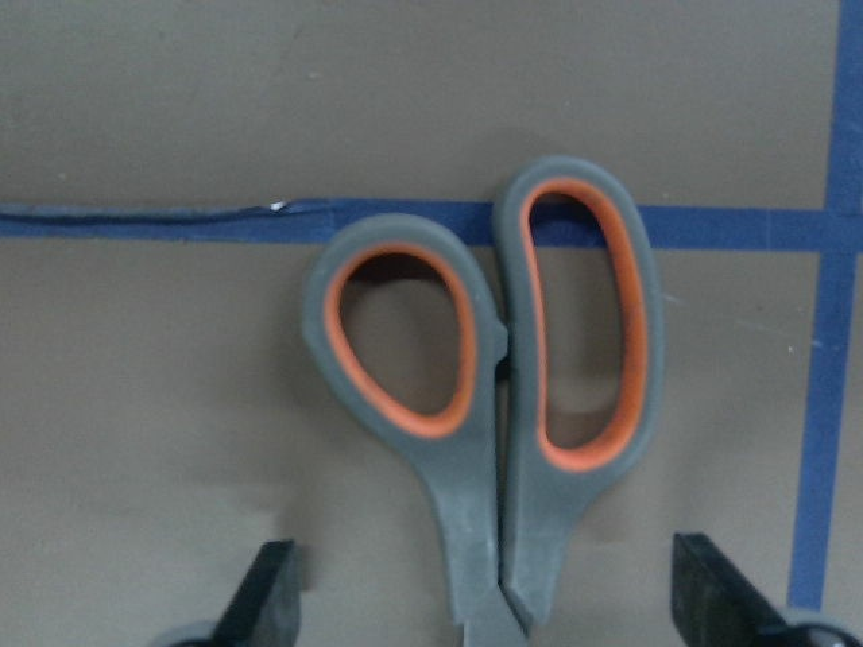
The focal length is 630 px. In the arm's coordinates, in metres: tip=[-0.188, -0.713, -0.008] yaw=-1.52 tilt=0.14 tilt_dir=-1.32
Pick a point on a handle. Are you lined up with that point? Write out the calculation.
Handle: at (553, 481)
Where the gripper would land: (480, 551)
Error right in the image ≈ 0.013 m
Error up in the image ≈ 0.023 m
Image right, in the arm's axes = (cos(yaw), sin(yaw)) = (cos(-1.52), sin(-1.52)) = (0.051, -0.999)
Image up, in the arm's axes = (-sin(yaw), cos(yaw)) = (0.999, 0.051)
Move = error right * image right + error up * image up = 0.013 * (0.051, -0.999) + 0.023 * (0.999, 0.051) = (0.024, -0.012) m
New position = tip + move = (-0.188, -0.713) + (0.024, -0.012) = (-0.164, -0.725) m
Length of the move = sqrt(0.024^2 + (-0.012)^2) = 0.027 m
Lined up (within 0.02 m)? 0.027 >= 0.02, so no
